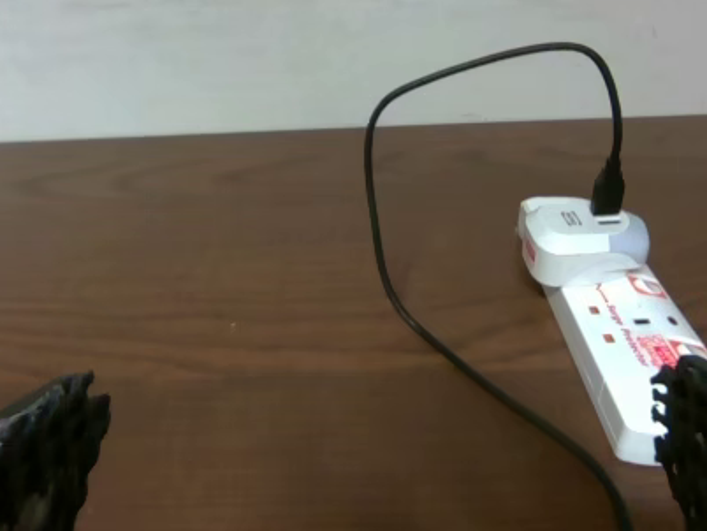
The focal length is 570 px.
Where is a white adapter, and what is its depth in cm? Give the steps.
Pixel: (625, 327)
Endpoints: (567, 342), (667, 296)
Span in the image = sqrt((667 - 567)^2 + (342 - 296)^2) = 110 px
True span: about 6.1 cm
Distance from the camera = focal length * true span / span in the image = 570 * 6.1 / 110 = 31.6 cm
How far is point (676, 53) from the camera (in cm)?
56.8
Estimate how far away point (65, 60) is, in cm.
58.0
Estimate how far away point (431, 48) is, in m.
0.570
